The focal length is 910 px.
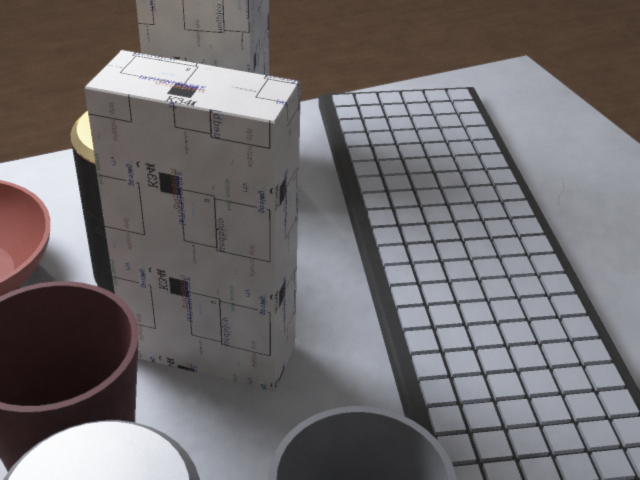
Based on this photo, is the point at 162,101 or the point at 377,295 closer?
the point at 162,101

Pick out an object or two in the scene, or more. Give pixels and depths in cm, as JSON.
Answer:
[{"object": "keyboard", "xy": [478, 293], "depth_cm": 54.9}]

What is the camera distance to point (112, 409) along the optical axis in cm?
39.1

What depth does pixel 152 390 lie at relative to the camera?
50.3cm

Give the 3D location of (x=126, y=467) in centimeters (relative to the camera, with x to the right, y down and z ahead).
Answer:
(-7.1, 8.3, 33.2)

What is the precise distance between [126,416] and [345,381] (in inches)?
5.74

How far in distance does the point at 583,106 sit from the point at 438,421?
385 millimetres

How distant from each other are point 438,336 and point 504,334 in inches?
1.51

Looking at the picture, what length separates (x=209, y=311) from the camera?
0.479 metres

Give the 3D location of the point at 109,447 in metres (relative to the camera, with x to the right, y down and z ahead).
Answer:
(-0.078, 0.077, 0.338)

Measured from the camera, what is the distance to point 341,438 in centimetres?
37.3

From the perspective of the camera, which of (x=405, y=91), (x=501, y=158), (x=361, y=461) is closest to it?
(x=361, y=461)

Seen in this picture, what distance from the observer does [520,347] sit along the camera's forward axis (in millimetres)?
515

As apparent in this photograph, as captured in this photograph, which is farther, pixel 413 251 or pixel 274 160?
pixel 413 251

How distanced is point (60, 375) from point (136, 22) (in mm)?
1997

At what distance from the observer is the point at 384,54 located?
2.229m

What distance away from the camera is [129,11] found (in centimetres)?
236.5

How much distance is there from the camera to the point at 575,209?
0.646 m
